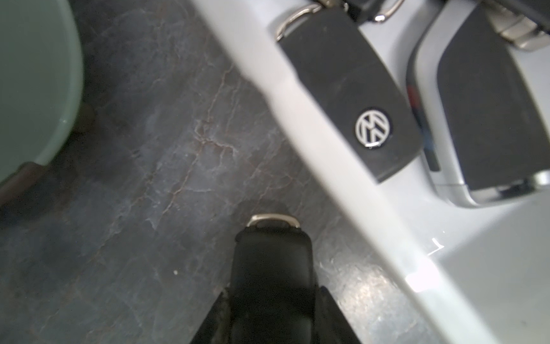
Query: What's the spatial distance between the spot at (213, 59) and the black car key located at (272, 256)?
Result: ~0.083 m
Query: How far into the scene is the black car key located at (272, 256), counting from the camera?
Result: ~0.080 m
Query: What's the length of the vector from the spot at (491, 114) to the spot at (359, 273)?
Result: ~0.076 m
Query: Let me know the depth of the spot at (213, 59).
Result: ~0.097 m
